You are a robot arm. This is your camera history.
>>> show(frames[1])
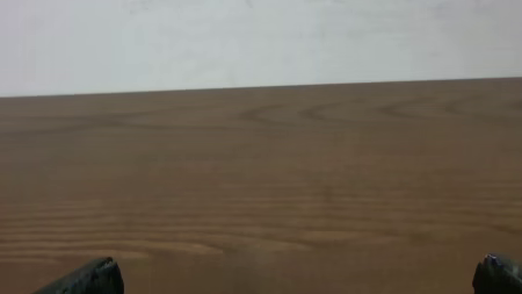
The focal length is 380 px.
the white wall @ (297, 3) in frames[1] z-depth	54.4 centimetres.
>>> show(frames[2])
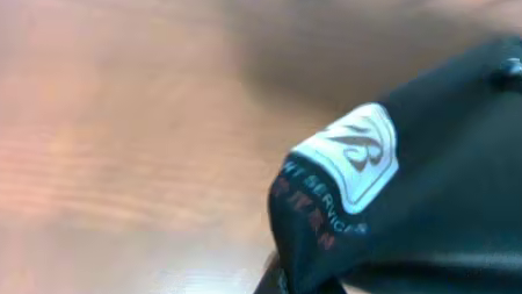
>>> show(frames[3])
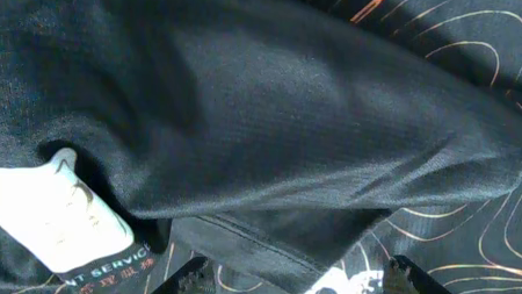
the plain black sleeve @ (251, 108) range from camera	12.1 centimetres.
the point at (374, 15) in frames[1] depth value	54.4 centimetres.
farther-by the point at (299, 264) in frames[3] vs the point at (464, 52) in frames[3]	3.0 centimetres.
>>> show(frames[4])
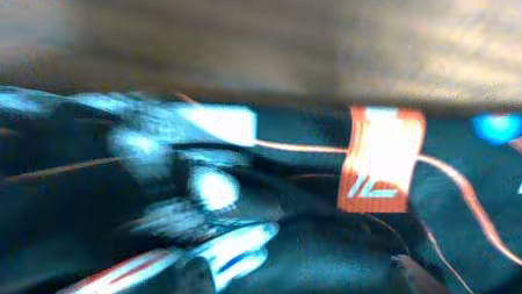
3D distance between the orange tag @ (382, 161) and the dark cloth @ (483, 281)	8.0 centimetres.
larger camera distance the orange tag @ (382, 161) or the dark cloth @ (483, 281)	The dark cloth.
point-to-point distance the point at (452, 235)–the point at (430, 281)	7.7 centimetres.
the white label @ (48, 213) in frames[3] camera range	10.9 centimetres.
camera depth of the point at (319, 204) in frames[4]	13.0 centimetres.
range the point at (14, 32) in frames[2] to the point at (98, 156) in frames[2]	15.7 centimetres.
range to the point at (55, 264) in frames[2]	36.0 centimetres.
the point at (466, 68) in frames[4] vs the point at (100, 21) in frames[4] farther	The point at (466, 68) in frames[4].
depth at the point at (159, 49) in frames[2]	40.3 centimetres.
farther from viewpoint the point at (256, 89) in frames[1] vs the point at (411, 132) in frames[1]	The point at (256, 89) in frames[1].
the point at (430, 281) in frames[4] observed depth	8.1 centimetres.
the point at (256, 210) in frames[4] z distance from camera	11.8 centimetres.
